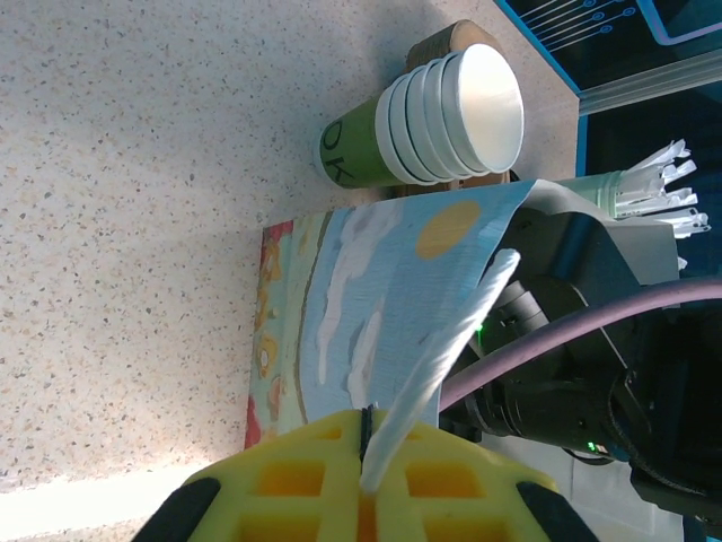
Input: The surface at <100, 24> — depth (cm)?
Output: 29.5 cm
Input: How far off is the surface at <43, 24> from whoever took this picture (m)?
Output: 0.274 m
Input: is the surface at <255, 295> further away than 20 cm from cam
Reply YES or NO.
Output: YES
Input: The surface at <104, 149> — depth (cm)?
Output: 29.6 cm
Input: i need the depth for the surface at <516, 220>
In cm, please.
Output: 18.3 cm
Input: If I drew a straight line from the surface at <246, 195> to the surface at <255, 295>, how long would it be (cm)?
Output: 8.4 cm
